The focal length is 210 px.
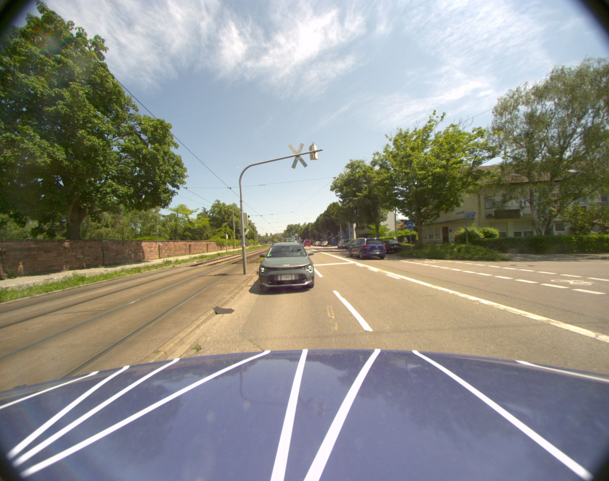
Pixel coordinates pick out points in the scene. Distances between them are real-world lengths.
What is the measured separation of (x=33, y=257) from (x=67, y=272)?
6.65ft

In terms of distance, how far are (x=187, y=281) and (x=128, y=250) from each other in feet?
46.9

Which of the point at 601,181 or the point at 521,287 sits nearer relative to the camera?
the point at 521,287

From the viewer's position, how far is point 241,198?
395 inches

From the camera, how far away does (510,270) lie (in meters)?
9.90

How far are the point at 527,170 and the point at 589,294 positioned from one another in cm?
1491

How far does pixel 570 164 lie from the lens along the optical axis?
48.5ft

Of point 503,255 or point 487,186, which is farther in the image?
point 487,186

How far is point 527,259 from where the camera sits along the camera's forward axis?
1418 cm

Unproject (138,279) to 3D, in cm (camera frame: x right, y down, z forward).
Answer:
(-878, 190, 1123)

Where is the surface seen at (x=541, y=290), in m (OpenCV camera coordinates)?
(6.91, 1.38, 6.27)

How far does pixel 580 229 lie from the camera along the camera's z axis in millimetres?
20486

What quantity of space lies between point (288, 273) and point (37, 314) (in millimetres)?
6698

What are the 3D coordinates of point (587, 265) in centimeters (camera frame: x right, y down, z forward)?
(1450, 116, 1100)

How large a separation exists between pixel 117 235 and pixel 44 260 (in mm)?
42544

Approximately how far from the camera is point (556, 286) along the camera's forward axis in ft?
22.0

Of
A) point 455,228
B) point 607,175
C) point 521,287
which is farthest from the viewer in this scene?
point 455,228

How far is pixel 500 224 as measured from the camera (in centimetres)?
2199

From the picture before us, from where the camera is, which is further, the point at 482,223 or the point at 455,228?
the point at 455,228

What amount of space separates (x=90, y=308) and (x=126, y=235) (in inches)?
2196

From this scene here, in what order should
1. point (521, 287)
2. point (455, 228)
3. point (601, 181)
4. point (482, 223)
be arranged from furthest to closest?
point (455, 228) > point (482, 223) > point (601, 181) > point (521, 287)

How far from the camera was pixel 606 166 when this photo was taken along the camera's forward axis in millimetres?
13733

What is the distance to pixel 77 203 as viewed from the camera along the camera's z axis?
48.8 feet
